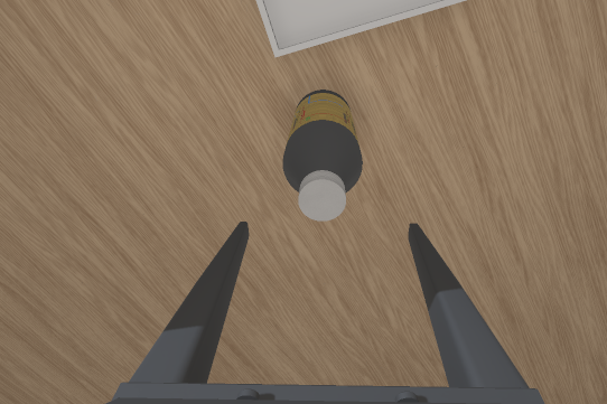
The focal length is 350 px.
Before grasping point [360, 111], does the gripper need to go left? Return a boolean.
false
closer to the fingers: the bottle or point [81, 15]
the bottle
Is point [360, 111] still farther away than 10 cm along the line the tool tip is pointing? Return a boolean.
true
